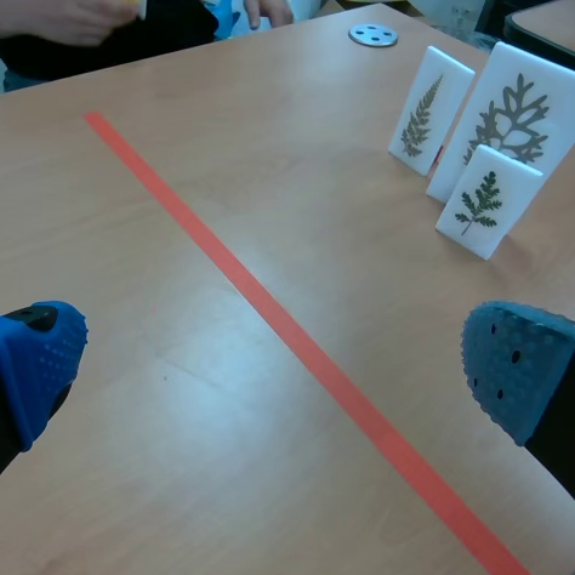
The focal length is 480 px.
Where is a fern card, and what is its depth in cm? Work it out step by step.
Pixel: (426, 112)
Edge pixels: (409, 165), (452, 57)
Size in the image = √((452 − 409)² + (165 − 57)²) = 116 px
Physical size ≈ 11.2 cm
Depth = focal length × physical size / size in the image = 480 × 11.2 / 116 = 46.3 cm
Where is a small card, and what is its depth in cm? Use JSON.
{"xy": [478, 201], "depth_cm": 41.2}
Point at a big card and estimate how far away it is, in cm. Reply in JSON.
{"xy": [513, 118], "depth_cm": 39.9}
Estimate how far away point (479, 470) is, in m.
0.31
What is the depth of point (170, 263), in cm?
40.8
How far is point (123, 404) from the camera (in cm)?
32.4
